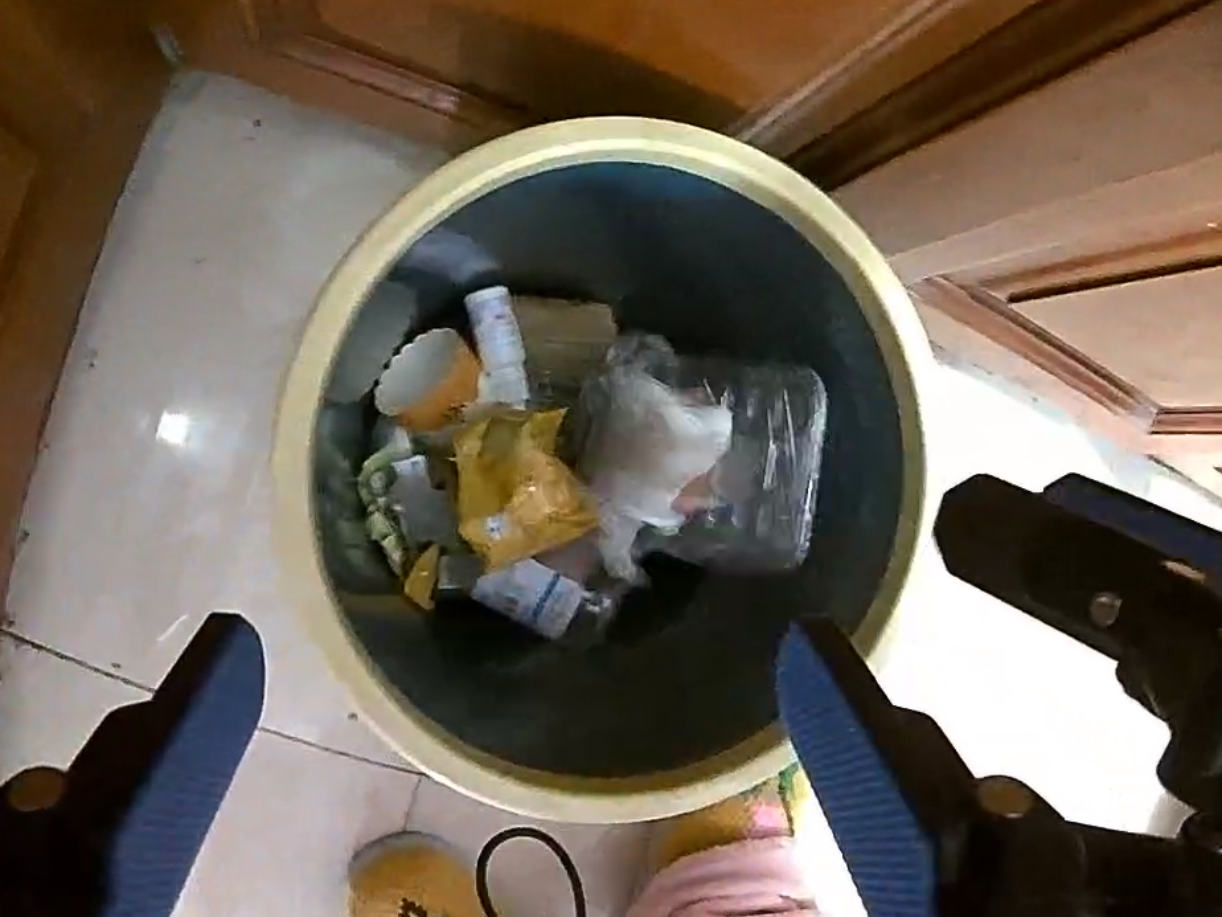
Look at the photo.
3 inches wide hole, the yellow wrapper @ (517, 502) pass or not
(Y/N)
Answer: Y
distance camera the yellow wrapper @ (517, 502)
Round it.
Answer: Somewhere near 13 inches.
